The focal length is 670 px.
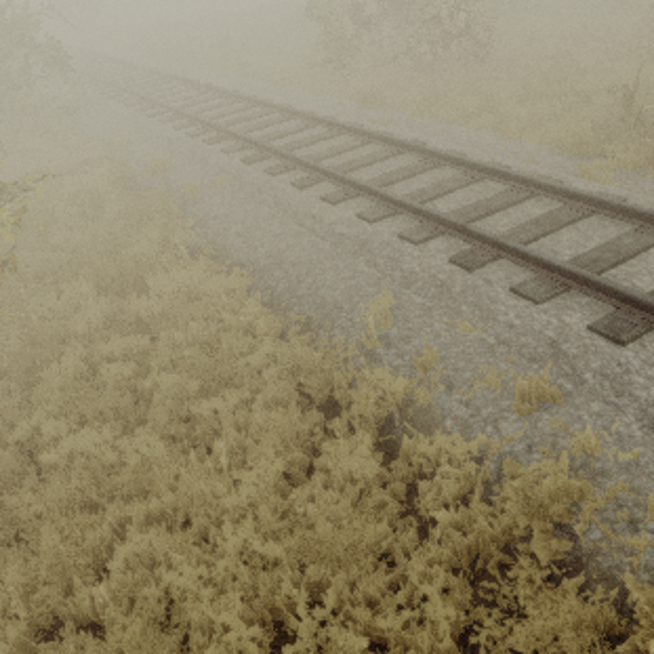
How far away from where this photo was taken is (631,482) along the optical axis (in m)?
4.74

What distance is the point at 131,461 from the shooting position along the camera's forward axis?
6048mm

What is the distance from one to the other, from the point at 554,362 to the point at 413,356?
1270 mm

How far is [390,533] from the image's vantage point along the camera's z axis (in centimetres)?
516

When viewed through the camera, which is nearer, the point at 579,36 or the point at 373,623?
the point at 373,623

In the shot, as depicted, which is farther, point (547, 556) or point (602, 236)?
point (602, 236)

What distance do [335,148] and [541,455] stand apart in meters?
8.32

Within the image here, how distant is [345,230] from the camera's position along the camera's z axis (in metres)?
9.15

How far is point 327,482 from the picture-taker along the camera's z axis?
5850 millimetres

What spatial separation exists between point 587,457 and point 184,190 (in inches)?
352

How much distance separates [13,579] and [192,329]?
3662 mm

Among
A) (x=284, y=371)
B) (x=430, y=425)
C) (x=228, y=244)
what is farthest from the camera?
(x=228, y=244)

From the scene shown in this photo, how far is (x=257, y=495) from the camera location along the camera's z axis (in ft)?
18.3

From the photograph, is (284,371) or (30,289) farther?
(30,289)

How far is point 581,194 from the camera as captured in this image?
8.21m

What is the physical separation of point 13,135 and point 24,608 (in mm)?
17417

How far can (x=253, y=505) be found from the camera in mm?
5654

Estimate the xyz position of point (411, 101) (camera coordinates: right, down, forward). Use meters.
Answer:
(2.00, -5.28, 15.72)

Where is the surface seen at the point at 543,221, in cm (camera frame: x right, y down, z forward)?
(265, -128, 810)

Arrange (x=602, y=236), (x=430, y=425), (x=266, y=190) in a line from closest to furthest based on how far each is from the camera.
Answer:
(x=430, y=425)
(x=602, y=236)
(x=266, y=190)

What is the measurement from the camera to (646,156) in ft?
32.1

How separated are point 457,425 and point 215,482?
6.93 ft

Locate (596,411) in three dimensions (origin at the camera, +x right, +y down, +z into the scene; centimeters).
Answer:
(221, 69, 542)
